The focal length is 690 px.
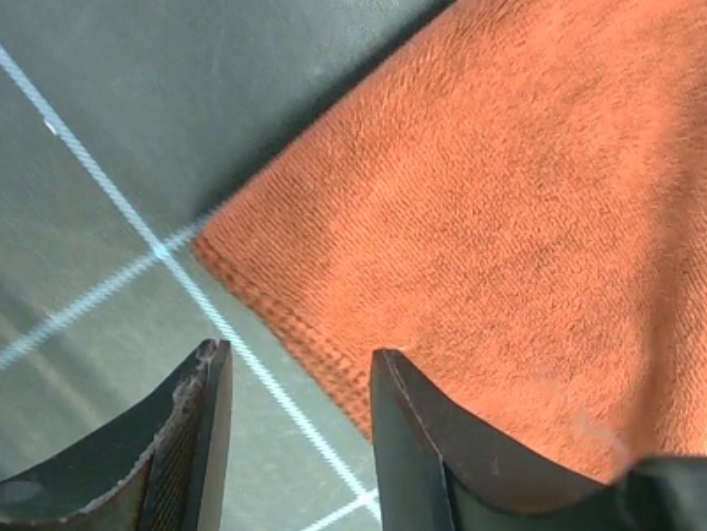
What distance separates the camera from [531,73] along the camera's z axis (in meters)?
0.172

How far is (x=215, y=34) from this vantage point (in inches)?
6.45

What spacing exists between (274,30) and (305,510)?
0.494ft

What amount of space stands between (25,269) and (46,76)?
0.051 metres

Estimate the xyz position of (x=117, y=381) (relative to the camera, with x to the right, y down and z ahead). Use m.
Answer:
(-0.069, 0.034, 0.197)

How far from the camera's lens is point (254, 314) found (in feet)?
0.638

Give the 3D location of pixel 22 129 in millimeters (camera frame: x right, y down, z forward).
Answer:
(-81, -33, 165)

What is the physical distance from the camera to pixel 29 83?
0.161 metres

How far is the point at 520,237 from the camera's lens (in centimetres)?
19.1

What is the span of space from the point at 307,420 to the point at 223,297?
0.163ft

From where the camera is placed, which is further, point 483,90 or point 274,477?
point 274,477

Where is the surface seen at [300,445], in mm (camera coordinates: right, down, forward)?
(-17, 56, 216)

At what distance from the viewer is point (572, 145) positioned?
0.182 m

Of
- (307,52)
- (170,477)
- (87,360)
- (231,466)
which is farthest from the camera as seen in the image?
(231,466)

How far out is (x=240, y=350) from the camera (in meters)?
0.199

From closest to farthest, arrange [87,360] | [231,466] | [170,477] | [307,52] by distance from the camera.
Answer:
[170,477], [307,52], [87,360], [231,466]

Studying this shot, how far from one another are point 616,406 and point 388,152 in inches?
4.17

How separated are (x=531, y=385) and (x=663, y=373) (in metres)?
0.037

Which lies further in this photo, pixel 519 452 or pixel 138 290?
pixel 138 290

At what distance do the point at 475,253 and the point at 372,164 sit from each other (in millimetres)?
39

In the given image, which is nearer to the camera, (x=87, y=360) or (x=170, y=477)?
(x=170, y=477)

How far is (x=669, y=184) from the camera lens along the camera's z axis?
0.188 m

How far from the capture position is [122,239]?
18.0 centimetres
